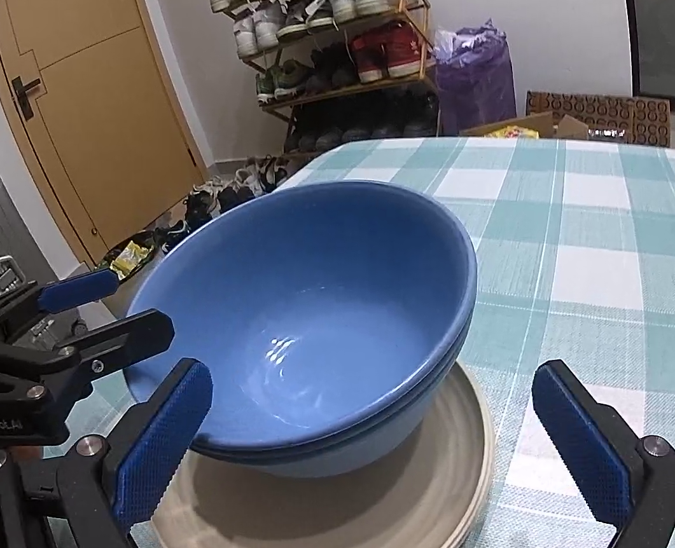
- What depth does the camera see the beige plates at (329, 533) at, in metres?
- 0.168 metres
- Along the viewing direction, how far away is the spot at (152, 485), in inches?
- 2.9 inches
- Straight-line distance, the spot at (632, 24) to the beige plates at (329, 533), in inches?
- 79.6 inches
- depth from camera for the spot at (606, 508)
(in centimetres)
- 5.7 centimetres
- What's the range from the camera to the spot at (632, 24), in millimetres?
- 1092 millimetres
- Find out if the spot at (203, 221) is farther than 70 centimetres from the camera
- yep
